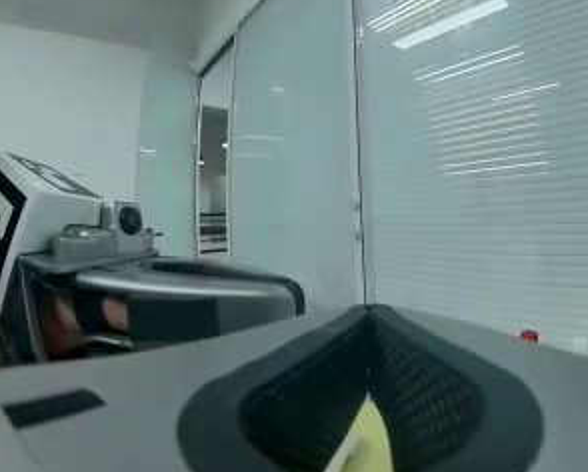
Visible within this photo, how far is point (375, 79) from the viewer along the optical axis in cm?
86.2

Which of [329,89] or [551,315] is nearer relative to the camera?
[551,315]

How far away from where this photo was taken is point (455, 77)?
0.634 m

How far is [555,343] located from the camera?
0.533 meters

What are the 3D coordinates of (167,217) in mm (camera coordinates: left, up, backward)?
(938, 114, -2254)

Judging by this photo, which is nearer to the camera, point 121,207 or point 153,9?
point 121,207

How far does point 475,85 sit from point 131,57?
9.552 feet

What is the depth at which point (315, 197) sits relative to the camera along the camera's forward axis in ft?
3.850

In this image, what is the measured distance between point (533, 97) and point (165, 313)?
750 millimetres

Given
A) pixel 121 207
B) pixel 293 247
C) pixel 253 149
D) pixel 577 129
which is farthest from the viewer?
pixel 253 149

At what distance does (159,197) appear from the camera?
211.5 centimetres

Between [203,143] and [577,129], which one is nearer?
[577,129]

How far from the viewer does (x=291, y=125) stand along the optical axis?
1269 millimetres

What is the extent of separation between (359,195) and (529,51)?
65.2 centimetres

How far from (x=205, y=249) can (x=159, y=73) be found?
1.503 meters

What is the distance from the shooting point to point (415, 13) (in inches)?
27.18

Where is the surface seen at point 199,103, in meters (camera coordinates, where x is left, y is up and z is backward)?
(0.895, 1.142, -2.552)

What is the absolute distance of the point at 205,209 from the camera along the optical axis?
2708 millimetres

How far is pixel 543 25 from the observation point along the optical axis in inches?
16.26

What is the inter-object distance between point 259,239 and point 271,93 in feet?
2.428

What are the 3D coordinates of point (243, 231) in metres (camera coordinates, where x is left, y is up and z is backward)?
(0.286, 0.024, -1.745)

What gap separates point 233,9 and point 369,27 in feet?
5.001

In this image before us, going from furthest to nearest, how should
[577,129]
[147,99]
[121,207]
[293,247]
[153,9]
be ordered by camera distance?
1. [153,9]
2. [147,99]
3. [293,247]
4. [577,129]
5. [121,207]
